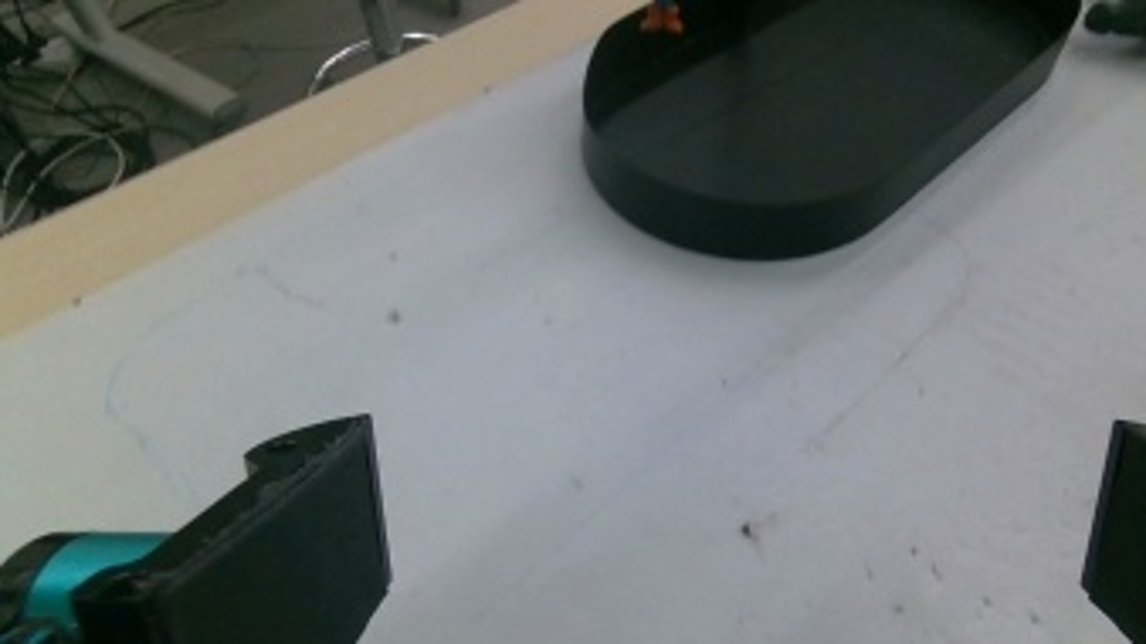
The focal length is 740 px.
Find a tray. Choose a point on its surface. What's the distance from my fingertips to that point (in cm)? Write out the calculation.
Where the fingertips would meet: pixel (724, 456), depth ≈ 11.4 cm
Tray: pixel (778, 120), depth ≈ 35.5 cm
Forward = object depth − fingertip depth = 35.5 − 11.4 = 24.1 cm
Right of the fingertips ≈ 4.7 cm
Down from the fingertips ≈ -14.6 cm
Straight-line distance = √(forward² + right² + down²) = √(24.1² + 4.7² + (-14.6)²) = 28.6 cm
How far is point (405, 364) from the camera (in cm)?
26.7
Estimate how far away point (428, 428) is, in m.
0.252
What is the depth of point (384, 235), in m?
0.305
